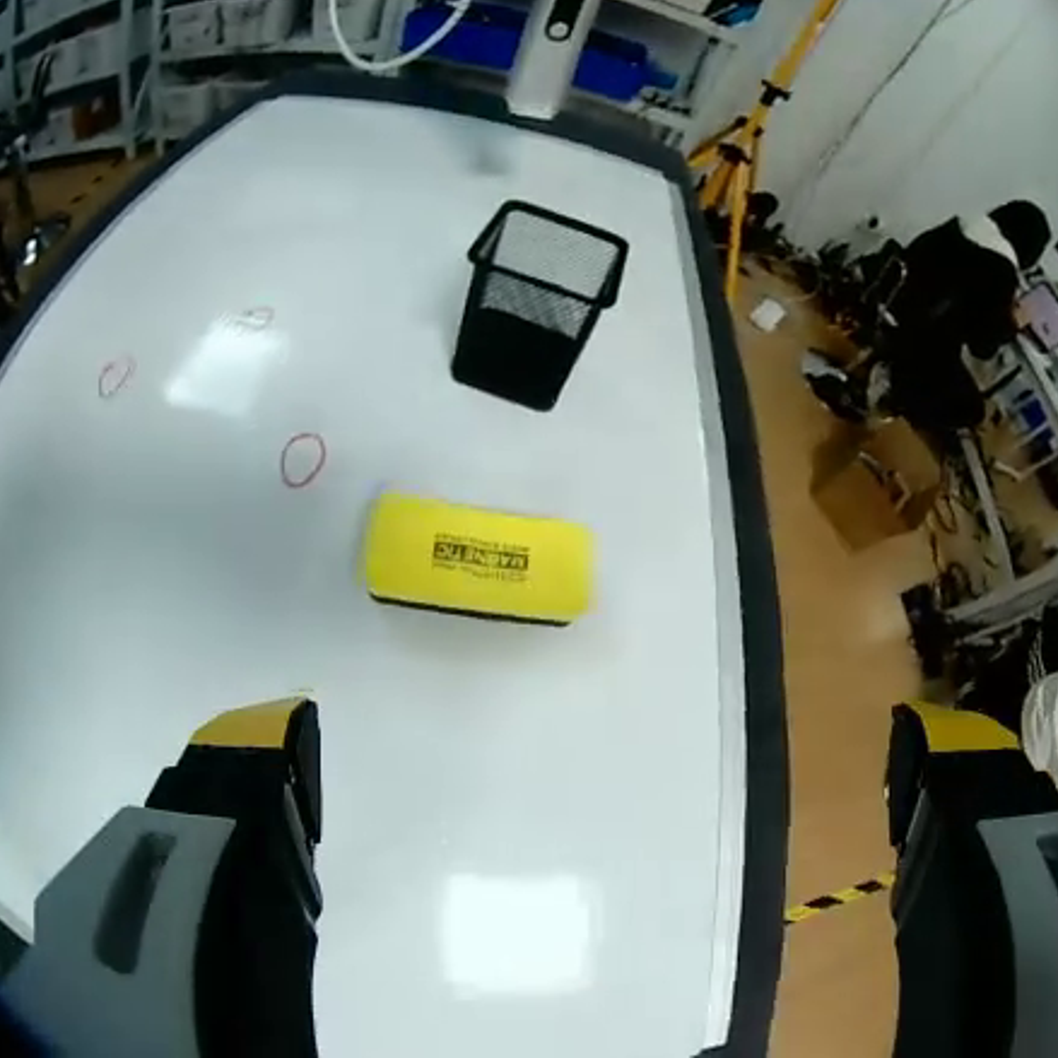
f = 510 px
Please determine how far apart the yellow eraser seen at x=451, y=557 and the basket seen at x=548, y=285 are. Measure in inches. 5.5 inches.
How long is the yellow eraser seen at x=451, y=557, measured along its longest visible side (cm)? 11.0 centimetres.
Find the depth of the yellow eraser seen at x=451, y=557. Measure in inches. 9.0 inches.
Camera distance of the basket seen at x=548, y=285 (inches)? 9.2 inches.
